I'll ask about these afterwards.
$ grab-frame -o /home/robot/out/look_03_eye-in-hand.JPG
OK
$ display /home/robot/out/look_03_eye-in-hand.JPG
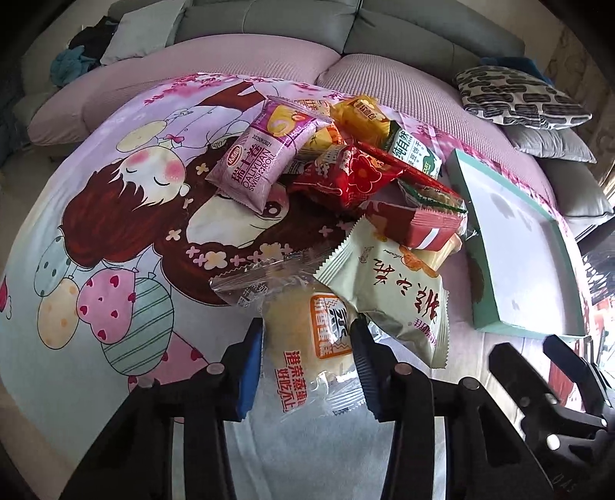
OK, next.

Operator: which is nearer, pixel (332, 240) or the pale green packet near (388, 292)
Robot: pale green packet near (388, 292)
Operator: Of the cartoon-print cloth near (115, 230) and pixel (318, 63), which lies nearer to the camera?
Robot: cartoon-print cloth near (115, 230)
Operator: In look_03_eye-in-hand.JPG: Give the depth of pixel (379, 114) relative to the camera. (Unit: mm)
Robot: 221
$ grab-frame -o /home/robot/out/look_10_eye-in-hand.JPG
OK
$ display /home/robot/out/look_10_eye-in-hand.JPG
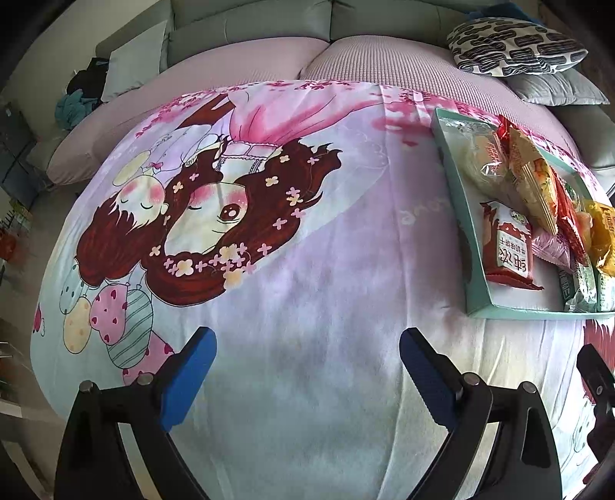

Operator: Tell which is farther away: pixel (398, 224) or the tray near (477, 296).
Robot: pixel (398, 224)
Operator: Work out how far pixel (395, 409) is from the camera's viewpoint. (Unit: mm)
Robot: 119
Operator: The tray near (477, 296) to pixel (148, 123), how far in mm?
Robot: 533
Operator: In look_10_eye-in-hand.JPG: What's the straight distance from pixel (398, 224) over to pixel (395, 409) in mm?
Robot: 134
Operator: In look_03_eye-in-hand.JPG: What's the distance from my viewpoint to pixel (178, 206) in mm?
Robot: 180
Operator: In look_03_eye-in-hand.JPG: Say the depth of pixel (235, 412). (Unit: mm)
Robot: 62
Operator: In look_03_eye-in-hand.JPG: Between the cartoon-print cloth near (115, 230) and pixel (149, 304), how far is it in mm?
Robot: 82
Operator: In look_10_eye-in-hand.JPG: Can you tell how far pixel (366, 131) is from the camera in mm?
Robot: 229
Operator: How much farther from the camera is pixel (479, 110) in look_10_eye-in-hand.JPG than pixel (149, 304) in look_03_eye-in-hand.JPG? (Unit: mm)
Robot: 121
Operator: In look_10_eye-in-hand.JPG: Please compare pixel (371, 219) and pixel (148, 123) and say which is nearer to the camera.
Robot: pixel (371, 219)
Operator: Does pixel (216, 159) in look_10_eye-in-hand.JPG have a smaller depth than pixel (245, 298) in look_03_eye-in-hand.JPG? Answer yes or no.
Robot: No
